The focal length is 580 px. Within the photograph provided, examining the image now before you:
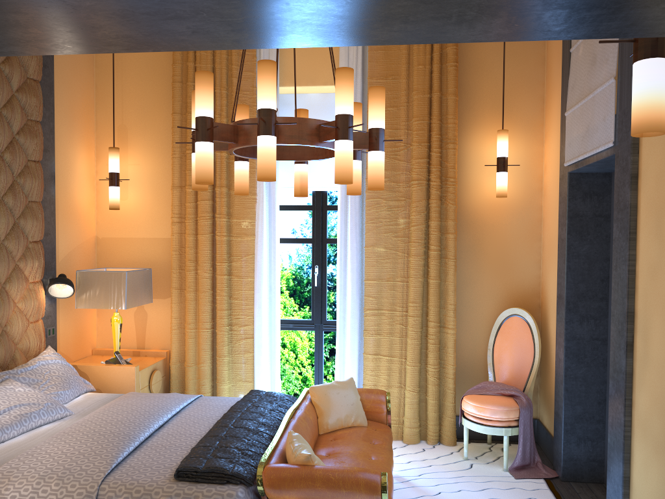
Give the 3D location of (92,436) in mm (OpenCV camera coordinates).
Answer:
(-1310, 953, 3144)

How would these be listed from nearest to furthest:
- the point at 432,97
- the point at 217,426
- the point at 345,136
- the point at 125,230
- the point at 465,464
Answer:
the point at 345,136, the point at 217,426, the point at 465,464, the point at 432,97, the point at 125,230

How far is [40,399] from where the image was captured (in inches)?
140

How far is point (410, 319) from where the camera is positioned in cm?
471

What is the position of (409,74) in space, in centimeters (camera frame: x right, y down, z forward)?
(63, -153, 470)

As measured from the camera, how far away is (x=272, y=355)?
4.99m

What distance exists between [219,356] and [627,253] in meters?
3.25

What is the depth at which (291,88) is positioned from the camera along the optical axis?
16.5 ft

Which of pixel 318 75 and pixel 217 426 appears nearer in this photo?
pixel 217 426

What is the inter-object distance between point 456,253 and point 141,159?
9.50ft

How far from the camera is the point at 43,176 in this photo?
4.34 meters

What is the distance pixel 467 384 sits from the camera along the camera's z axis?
16.0ft

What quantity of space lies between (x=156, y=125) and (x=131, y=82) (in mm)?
443

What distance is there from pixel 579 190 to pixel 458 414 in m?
2.12

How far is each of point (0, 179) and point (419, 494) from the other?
136 inches

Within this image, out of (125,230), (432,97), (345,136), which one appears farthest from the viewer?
(125,230)

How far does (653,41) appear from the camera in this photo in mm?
1546

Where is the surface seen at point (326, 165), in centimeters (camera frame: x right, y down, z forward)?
(-6, -87, 518)

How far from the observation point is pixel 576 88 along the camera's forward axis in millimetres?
3779

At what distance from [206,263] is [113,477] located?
2337 millimetres

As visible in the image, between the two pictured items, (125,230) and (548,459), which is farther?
(125,230)

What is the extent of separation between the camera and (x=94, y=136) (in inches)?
203

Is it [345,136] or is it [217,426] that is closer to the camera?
[345,136]
